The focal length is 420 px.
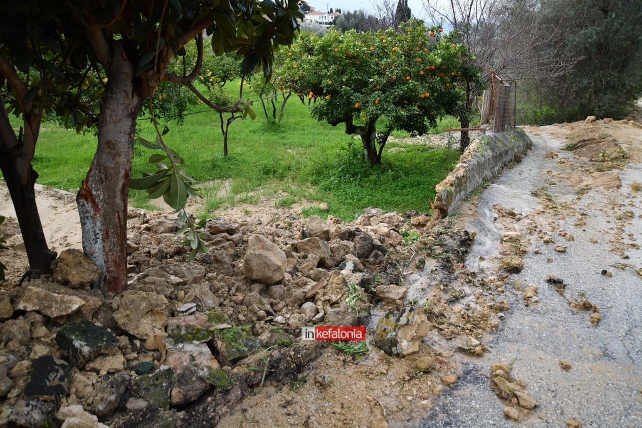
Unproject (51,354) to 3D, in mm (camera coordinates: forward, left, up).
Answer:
(2291, 1463, -766)

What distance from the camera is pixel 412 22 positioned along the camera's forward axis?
359 inches

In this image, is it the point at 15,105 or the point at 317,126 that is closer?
the point at 15,105

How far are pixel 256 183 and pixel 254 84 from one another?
6929mm

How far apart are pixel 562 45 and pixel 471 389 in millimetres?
15151

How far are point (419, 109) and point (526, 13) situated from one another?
7.86 meters

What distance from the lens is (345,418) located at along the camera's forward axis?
2.38 metres

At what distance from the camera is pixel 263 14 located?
10.5 ft

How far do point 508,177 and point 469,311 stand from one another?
409 cm

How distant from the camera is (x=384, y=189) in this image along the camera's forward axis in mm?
8195

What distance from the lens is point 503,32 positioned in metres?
12.2

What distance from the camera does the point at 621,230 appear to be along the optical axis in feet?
15.7

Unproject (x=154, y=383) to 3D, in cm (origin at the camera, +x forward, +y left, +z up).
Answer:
(236, 93, -95)

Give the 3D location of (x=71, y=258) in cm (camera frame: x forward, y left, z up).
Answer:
(262, 155, -28)

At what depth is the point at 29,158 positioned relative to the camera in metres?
2.71

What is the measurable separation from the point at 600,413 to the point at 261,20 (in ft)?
10.9

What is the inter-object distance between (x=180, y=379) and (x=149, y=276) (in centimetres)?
97

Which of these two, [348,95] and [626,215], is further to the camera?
[348,95]

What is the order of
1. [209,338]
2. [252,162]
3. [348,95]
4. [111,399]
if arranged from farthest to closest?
[252,162] → [348,95] → [209,338] → [111,399]

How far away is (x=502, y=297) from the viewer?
3.57 meters

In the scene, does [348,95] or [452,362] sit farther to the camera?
[348,95]

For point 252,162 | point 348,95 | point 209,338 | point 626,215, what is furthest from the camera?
point 252,162

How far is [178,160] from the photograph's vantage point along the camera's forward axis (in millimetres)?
2746
